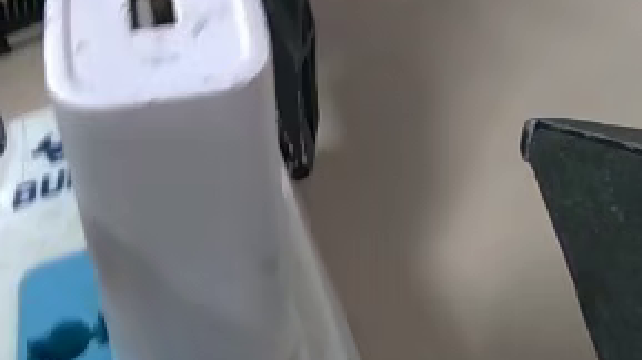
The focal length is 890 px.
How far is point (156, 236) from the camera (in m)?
0.113
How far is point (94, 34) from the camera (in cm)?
11.0
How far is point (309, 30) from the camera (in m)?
0.192
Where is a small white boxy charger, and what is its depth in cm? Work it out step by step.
Pixel: (156, 27)
Opposite edges: (72, 170), (276, 141)
Span in the image = sqrt((276 - 72)^2 + (170 - 141)^2) = 206 px
Real span: about 2.6 cm
Distance = focal length * real span / span in the image = 890 * 2.6 / 206 = 11.2 cm
